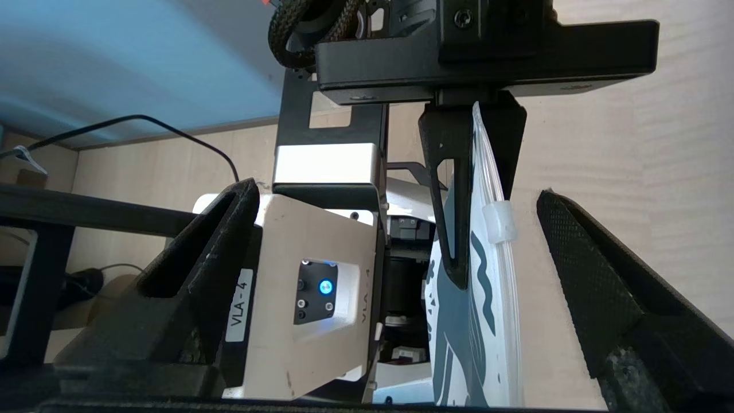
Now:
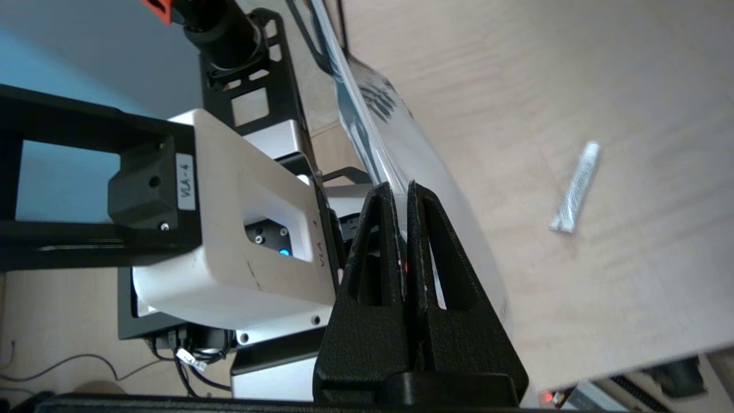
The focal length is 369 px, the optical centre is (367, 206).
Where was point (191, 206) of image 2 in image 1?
[240, 337]
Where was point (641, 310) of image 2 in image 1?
out of view
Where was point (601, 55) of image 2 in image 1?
out of view
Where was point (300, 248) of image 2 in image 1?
[346, 300]
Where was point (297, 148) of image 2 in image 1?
[370, 178]
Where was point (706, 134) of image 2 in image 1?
out of view
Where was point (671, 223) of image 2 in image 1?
out of view
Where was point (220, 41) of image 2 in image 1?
[318, 33]
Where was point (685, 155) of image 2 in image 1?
out of view
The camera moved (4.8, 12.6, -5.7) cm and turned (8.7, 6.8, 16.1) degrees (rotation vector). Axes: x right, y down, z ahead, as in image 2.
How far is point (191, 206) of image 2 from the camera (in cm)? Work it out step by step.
Same point in image 1: (240, 337)
Lens distortion: small
Without the rotation = (240, 337) rotated by (-8.7, -6.8, -16.1) degrees = (233, 453)
Parallax in y = 453 - 206 = 247 px
Pixels from centre = 453 - 206 = 247 px
Depth = (focal length * move down - pixels from centre * move ahead) / parallax = (369 * 12.6 - 247 * (-5.7)) / 247 = (4649.4 - (-1407.9)) / 247 = 6057.3 / 247 = 24.5 cm
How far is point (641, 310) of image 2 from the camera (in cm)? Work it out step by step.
Same point in image 1: out of view, so can't triangulate
Depth ≈ 25.4 cm
